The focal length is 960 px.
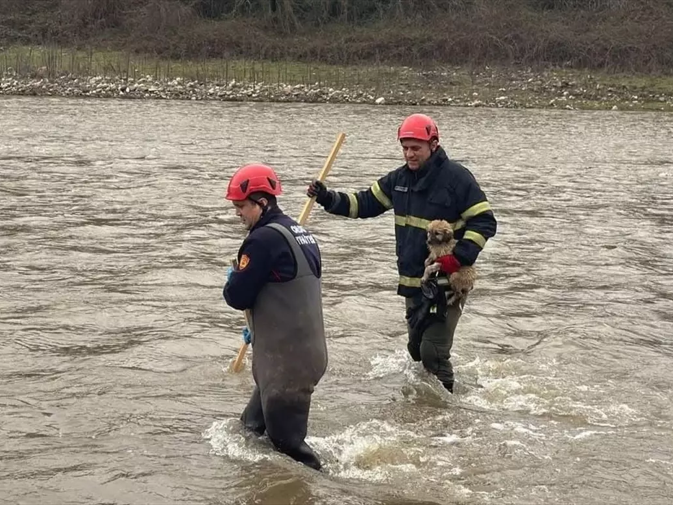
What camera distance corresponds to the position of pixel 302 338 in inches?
241

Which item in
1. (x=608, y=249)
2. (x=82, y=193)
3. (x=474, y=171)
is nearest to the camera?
(x=608, y=249)

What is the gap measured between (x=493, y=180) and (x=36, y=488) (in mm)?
15440

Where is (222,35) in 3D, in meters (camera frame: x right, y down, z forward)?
(-6.15, -11.75, 51.84)

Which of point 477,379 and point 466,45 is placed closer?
point 477,379

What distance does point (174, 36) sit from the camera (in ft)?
170

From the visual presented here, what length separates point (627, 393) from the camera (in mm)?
8399

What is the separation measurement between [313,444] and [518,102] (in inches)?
1304

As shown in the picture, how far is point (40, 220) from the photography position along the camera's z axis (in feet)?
48.6

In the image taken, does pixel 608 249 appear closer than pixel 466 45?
Yes

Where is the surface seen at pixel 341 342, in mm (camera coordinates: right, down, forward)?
(47, 921, 9790)

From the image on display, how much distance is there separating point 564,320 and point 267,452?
5159 millimetres

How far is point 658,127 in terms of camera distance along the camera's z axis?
31.1 metres

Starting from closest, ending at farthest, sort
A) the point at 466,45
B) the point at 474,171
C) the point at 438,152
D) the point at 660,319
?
the point at 438,152
the point at 660,319
the point at 474,171
the point at 466,45

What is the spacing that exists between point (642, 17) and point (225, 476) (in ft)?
171

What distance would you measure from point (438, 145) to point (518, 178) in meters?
13.7

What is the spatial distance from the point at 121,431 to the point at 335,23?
170ft

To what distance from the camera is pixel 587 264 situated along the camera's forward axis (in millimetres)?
13304

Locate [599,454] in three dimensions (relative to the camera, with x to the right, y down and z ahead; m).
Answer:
(1.93, 1.48, 6.97)

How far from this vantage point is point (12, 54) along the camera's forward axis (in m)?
49.1

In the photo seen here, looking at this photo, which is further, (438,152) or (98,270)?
(98,270)

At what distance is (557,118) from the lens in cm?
3383

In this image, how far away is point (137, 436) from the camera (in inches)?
281
